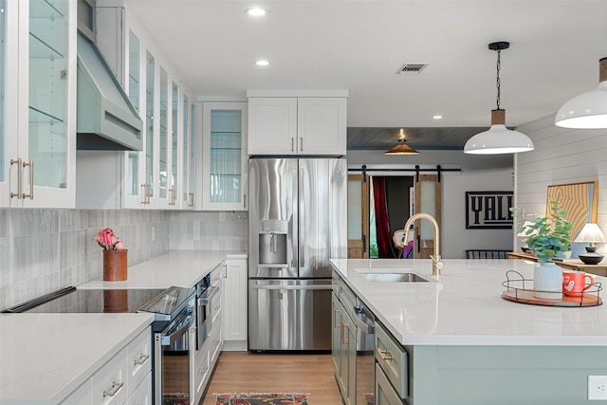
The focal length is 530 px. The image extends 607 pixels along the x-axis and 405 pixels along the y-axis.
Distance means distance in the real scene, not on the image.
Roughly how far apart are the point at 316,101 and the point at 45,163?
3305mm

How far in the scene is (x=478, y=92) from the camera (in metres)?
4.94

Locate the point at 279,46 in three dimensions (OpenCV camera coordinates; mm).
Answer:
(-163, -1052, 3588)

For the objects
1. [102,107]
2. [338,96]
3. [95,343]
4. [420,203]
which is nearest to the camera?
[95,343]

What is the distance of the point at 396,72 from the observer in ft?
13.8

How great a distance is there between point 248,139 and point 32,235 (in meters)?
2.69

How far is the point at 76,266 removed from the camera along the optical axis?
296 cm

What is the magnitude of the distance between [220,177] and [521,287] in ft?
10.5

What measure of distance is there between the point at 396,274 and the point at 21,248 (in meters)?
2.21

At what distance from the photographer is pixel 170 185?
3920 mm

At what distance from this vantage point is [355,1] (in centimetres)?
282

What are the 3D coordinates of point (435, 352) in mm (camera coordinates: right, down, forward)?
(432, 489, 1742)

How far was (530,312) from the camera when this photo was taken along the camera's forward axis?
2084mm

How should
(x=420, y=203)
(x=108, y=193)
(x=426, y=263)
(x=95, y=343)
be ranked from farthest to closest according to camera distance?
(x=420, y=203) > (x=426, y=263) > (x=108, y=193) > (x=95, y=343)

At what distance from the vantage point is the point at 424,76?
4.33 m

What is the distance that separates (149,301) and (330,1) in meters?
1.78

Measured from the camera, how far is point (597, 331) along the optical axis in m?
1.78

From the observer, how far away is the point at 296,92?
194 inches

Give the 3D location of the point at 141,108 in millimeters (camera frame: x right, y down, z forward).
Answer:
(-926, -538, 3057)

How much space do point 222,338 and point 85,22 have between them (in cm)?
300

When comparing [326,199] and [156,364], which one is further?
[326,199]

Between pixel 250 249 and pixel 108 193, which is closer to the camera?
pixel 108 193

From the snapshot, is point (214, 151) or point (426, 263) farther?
point (214, 151)
